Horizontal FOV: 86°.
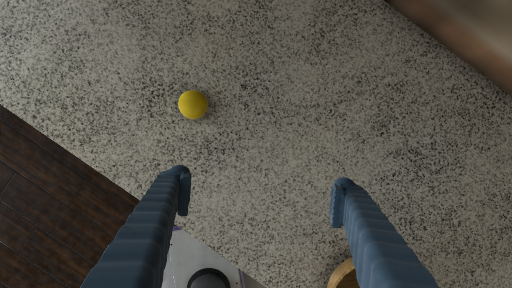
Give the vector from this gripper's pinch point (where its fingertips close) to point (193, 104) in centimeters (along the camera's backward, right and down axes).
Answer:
(-22.7, -12.4, -12.9)

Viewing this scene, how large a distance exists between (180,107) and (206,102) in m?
0.05

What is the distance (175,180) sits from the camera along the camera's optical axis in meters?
0.26

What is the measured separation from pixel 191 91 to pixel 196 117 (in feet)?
0.17

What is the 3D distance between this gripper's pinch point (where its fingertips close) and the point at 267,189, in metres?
0.27

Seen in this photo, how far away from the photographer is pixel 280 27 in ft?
1.83

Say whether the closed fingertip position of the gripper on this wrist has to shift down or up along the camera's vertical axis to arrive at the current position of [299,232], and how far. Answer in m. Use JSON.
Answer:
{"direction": "down", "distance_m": 0.129}

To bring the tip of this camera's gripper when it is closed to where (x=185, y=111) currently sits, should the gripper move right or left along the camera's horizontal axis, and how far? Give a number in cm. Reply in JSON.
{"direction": "left", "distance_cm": 14.1}

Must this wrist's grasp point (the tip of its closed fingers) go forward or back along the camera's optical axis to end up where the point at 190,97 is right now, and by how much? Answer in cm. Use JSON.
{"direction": "forward", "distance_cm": 22.7}

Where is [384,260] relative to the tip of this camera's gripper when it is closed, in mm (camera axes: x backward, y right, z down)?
(177, 52, -2)

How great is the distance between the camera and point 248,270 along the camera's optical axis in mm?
569

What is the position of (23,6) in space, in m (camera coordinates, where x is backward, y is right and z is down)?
(-0.542, -0.457, -0.270)

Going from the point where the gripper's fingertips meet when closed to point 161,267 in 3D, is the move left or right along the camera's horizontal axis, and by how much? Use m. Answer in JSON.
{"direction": "left", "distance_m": 0.050}

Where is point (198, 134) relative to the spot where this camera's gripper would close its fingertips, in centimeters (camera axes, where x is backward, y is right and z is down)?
(-26.0, -12.1, -7.3)

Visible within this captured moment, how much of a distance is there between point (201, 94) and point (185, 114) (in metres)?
0.05

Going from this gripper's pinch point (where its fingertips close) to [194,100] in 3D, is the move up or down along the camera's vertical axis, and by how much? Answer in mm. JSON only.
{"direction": "up", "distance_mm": 136}

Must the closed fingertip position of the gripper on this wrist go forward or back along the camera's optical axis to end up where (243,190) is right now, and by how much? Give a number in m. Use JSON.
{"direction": "forward", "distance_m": 0.266}

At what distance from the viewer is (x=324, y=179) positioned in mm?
568

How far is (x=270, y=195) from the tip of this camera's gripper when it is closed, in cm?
27.4

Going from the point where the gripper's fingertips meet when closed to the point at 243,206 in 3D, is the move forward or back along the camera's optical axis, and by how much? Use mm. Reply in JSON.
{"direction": "forward", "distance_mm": 267}
